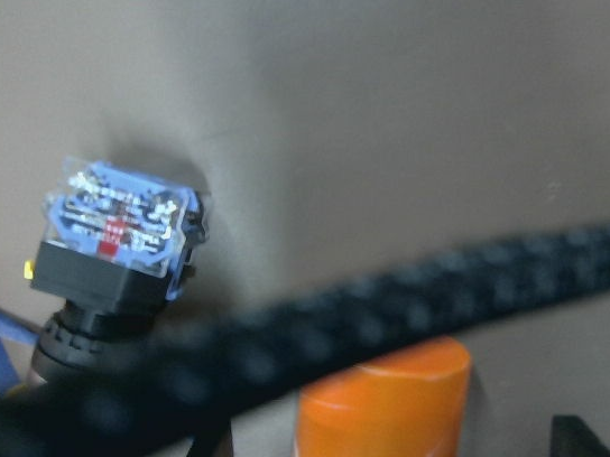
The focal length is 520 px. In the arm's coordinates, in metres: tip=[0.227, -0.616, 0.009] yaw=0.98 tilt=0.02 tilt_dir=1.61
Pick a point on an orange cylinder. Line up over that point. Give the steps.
Orange cylinder: pixel (378, 423)
Going straight down, the gripper lands at: (387, 430)
Error right in the image ≈ -0.005 m
Error up in the image ≈ 0.016 m
Image right, in the arm's axes = (cos(yaw), sin(yaw)) = (cos(0.98), sin(0.98)) = (0.557, 0.830)
Image up, in the arm's axes = (-sin(yaw), cos(yaw)) = (-0.830, 0.557)
Move = error right * image right + error up * image up = -0.005 * (0.557, 0.830) + 0.016 * (-0.830, 0.557) = (-0.016, 0.005) m
New position = tip + move = (0.227, -0.616) + (-0.016, 0.005) = (0.211, -0.611) m
Distance to move = sqrt((-0.016)^2 + 0.005^2) = 0.017 m
Lined up before the move (within 0.02 m)? 0.017 < 0.02, so yes
